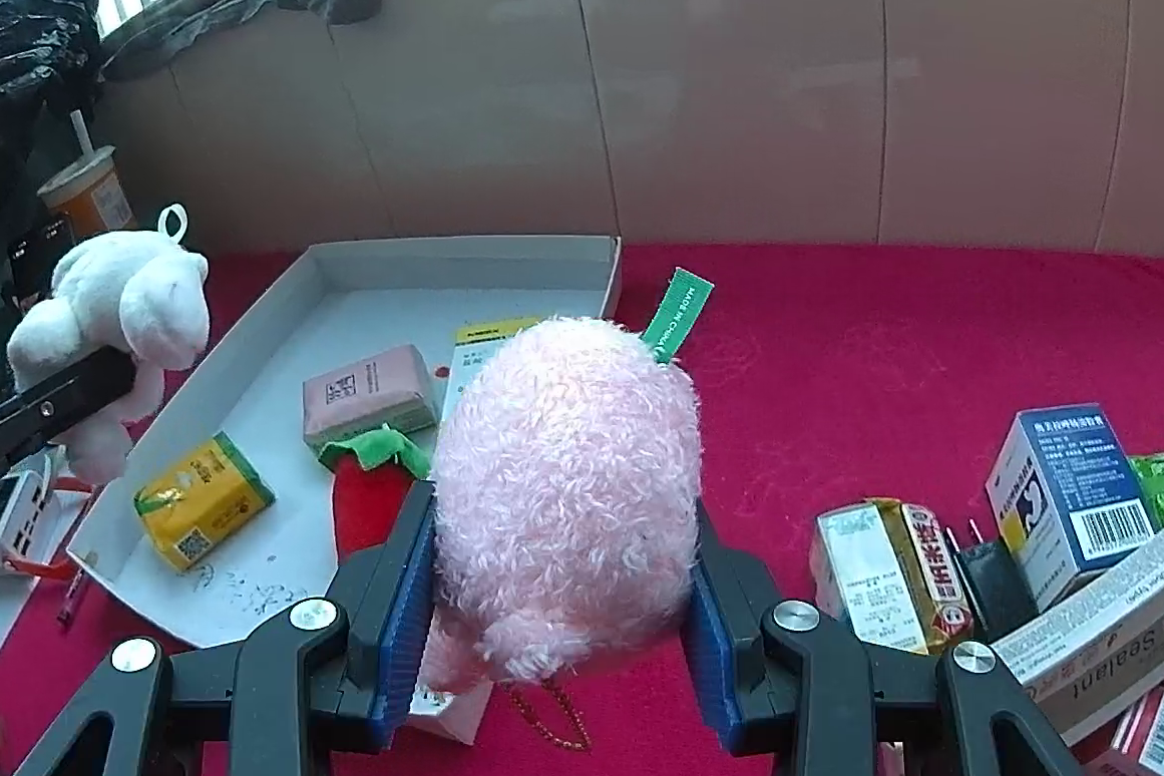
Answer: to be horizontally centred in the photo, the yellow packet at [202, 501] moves right.
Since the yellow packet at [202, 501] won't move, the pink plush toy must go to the left in the image to meet it.
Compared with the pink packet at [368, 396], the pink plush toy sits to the right in the photo.
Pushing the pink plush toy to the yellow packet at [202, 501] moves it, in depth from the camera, farther
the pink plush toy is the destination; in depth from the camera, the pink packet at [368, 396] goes closer
